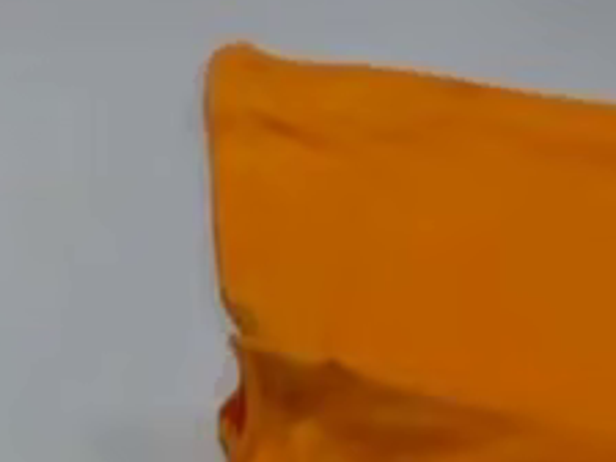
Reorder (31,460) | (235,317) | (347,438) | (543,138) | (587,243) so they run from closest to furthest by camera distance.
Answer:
(31,460) → (347,438) → (235,317) → (587,243) → (543,138)

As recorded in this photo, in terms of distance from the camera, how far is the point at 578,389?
319 mm

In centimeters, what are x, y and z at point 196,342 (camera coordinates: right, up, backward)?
(-3.9, -3.8, -30.8)

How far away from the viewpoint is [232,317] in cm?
32.1

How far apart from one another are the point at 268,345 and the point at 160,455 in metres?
0.049

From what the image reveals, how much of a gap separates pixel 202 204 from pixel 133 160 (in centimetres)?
4.0

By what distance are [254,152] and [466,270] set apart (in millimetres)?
107

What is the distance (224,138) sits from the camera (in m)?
0.410

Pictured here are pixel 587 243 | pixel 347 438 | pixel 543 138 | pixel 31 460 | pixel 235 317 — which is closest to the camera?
pixel 31 460

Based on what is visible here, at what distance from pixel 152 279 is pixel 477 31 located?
0.310 metres

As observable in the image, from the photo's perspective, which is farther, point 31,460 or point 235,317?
point 235,317

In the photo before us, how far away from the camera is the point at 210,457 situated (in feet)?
0.884

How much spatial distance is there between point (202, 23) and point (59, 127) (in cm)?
13.6

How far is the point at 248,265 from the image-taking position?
343 mm

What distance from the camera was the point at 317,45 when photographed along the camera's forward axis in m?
0.509

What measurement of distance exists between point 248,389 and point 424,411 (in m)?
0.058

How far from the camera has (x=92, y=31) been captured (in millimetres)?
477

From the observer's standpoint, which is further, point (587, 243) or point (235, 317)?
point (587, 243)

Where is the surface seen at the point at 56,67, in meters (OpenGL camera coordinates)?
(-0.122, 0.078, -0.442)

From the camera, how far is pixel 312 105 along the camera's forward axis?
0.442 m

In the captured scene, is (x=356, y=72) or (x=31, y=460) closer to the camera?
(x=31, y=460)

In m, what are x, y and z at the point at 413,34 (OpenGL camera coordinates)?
(0.059, 0.111, -0.544)

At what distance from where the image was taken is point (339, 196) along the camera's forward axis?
390 millimetres
